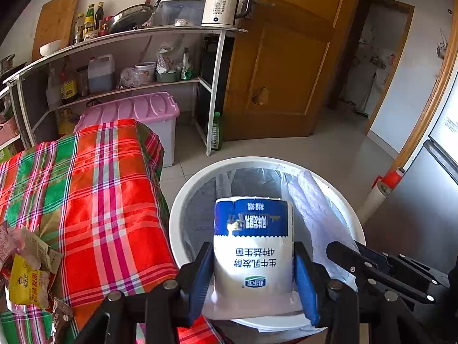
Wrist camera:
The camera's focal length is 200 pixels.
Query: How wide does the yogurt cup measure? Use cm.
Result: 4.3
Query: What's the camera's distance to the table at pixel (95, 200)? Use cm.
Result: 18.5
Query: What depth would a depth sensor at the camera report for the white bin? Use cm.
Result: 24.3
